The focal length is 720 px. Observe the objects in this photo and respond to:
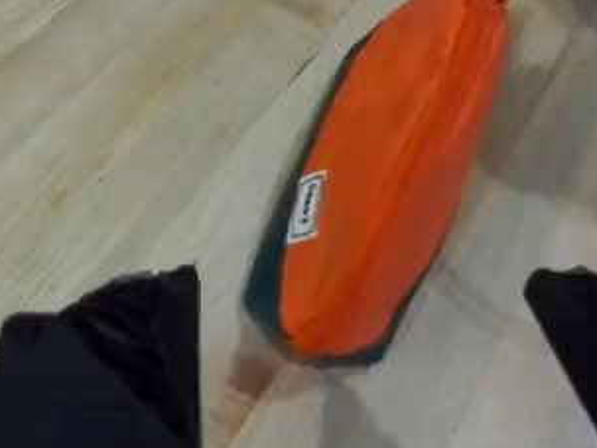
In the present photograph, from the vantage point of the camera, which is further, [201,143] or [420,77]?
[201,143]

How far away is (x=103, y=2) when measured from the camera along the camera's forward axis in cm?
43.5

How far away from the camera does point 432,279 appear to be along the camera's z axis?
1.357 ft

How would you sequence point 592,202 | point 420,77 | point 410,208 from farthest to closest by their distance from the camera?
point 592,202, point 420,77, point 410,208

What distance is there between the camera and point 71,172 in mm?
379

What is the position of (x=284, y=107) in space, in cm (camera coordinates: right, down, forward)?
(-0.9, -7.0, 43.8)

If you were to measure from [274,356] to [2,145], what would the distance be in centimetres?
18.5

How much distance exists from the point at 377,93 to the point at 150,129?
12.8 centimetres

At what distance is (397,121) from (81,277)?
6.84 inches

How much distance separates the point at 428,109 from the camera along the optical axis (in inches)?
13.75

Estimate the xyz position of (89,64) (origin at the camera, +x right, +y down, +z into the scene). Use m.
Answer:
(-0.123, -0.094, 0.413)

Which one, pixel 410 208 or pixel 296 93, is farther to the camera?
pixel 296 93

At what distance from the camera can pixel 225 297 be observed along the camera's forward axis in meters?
0.373

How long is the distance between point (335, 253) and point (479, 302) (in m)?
0.120

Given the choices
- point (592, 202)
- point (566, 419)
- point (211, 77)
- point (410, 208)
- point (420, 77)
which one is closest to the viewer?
point (410, 208)

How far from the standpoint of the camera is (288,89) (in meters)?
0.445

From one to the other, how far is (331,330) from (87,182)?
154 mm

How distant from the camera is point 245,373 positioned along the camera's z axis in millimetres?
358

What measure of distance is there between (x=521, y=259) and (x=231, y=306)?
0.579ft

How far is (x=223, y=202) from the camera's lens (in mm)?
398

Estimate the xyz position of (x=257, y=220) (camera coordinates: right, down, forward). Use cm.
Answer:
(-2.3, -0.2, 39.9)

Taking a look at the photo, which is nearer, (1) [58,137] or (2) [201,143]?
(1) [58,137]

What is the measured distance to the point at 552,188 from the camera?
0.467 m
